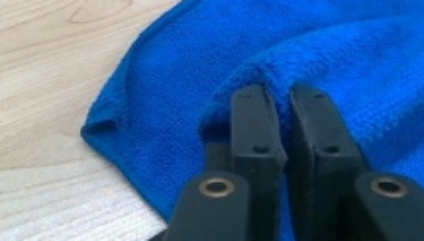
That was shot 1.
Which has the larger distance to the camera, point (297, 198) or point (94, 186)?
point (94, 186)

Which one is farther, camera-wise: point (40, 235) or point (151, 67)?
point (151, 67)

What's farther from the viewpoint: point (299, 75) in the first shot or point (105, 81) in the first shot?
point (105, 81) in the first shot

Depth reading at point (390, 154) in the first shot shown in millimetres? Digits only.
185

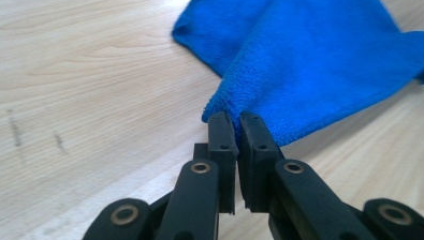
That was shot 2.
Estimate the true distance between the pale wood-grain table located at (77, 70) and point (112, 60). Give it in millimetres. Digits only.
26

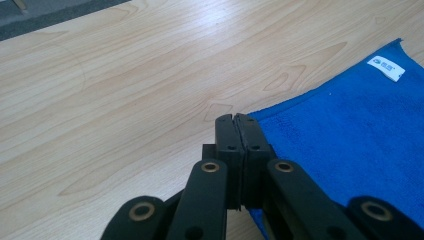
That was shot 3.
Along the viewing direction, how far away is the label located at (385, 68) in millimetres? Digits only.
239

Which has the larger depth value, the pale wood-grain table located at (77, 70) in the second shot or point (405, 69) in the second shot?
point (405, 69) in the second shot

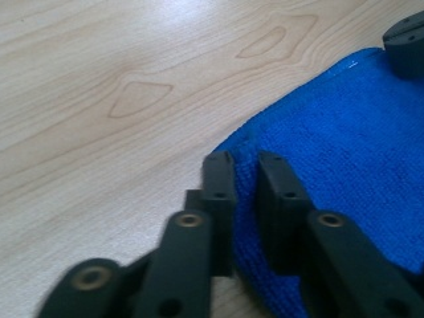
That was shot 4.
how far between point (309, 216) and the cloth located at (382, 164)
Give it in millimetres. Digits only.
56

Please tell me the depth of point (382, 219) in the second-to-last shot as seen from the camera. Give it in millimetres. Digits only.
54

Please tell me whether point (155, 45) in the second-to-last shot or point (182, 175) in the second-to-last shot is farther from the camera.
point (155, 45) in the second-to-last shot

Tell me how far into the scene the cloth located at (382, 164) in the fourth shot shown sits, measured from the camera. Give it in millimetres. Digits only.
108

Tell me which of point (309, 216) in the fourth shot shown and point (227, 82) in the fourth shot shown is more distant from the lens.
point (227, 82) in the fourth shot shown

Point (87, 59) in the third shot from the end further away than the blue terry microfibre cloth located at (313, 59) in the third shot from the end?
nope

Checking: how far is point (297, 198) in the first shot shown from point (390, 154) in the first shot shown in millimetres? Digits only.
116

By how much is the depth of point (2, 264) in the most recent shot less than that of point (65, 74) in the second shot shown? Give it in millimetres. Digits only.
78

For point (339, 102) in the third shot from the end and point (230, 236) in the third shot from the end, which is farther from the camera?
point (339, 102) in the third shot from the end

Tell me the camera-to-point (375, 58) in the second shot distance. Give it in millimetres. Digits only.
213

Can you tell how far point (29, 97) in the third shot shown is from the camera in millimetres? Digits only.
196

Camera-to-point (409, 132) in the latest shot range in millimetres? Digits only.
120

